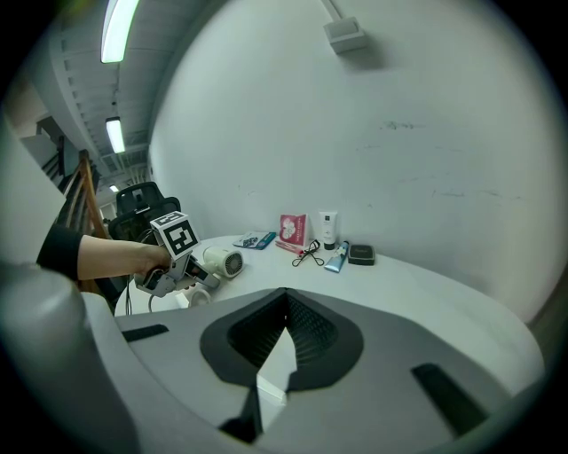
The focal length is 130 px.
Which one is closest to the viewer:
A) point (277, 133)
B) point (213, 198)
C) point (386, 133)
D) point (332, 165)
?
point (386, 133)

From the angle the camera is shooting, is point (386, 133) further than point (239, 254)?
No

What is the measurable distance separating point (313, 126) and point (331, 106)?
0.07m

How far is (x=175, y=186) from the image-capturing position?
1.14 m

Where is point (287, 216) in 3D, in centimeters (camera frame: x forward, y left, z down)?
(45.4, -0.7, -2.9)

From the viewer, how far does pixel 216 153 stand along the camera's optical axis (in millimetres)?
562

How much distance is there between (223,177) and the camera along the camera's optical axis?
23.48 inches

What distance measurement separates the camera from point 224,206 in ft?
2.20

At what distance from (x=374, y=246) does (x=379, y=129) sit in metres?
0.29

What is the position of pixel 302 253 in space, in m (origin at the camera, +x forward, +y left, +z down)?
(0.374, -0.049, 0.079)

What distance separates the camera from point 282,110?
32.2cm

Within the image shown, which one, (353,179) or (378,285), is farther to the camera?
(353,179)

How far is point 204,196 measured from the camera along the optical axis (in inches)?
30.69

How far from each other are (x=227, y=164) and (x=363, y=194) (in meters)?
0.55

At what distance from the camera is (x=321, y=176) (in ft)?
1.13

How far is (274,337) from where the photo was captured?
8.7cm

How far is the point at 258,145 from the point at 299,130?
0.16m
